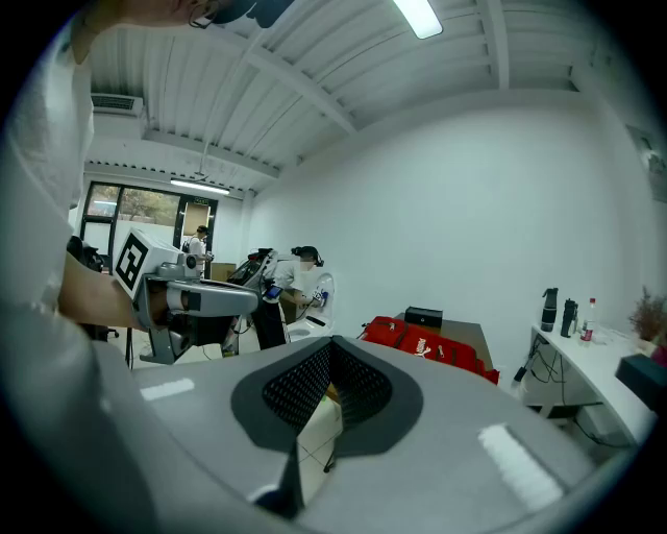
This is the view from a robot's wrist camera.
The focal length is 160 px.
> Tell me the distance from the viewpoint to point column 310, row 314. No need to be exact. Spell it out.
one hundred sixty-eight centimetres
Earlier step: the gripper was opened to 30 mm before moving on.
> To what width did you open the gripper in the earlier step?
I opened the gripper to 30 mm.
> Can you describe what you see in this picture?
A wide-angle view over a grey gripper shows a white room with people working, a red bag near the wall, and a white table with bottles and a dried plant on the right.
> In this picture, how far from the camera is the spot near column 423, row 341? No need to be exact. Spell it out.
forty-seven centimetres
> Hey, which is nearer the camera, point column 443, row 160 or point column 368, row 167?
point column 443, row 160
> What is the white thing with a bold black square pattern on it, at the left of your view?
It is a tracking marker with a black-and-white code printed on it, mounted on a hand-held device.
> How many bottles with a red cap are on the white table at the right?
There is one bottle with a red cap on the table.
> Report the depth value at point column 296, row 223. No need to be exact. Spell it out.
two hundred twenty centimetres
